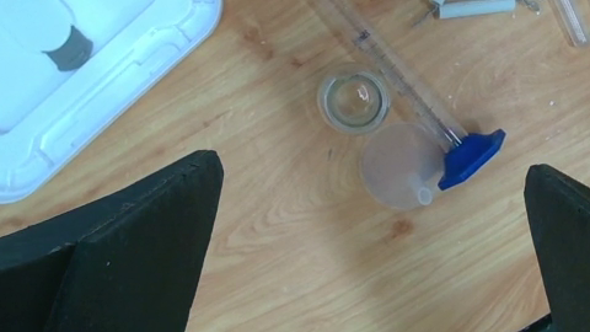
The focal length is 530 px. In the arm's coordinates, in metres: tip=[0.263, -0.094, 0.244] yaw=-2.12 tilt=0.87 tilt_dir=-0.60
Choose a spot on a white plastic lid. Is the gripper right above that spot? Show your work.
White plastic lid: at (32, 0)
Going straight down, the gripper lands at: (357, 132)
Error right in the image ~ -0.221 m
Error up in the image ~ 0.083 m
Image right, in the arm's axes = (cos(yaw), sin(yaw)) = (cos(-2.12), sin(-2.12)) = (-0.522, -0.853)
Image up, in the arm's axes = (-sin(yaw), cos(yaw)) = (0.853, -0.522)
Move = error right * image right + error up * image up = -0.221 * (-0.522, -0.853) + 0.083 * (0.853, -0.522) = (0.186, 0.145) m
Target = tip + move = (0.263, -0.094) + (0.186, 0.145) = (0.449, 0.051) m
Distance to move = sqrt(0.186**2 + 0.145**2) = 0.236 m
Lined up (within 0.02 m)? 0.236 >= 0.02, so no
